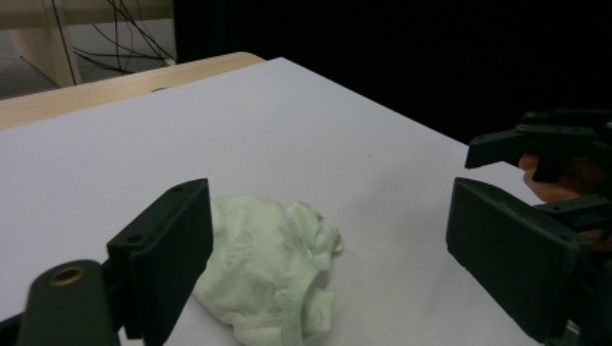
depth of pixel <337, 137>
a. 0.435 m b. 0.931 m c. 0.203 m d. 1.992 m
a
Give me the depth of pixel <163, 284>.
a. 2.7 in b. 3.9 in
a
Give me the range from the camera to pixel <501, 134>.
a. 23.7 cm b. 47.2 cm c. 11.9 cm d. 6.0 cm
a
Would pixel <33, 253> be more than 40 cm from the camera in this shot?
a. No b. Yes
a
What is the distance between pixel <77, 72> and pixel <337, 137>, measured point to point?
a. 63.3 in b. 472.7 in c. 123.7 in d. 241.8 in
a
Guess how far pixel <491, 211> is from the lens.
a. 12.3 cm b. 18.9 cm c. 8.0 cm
c
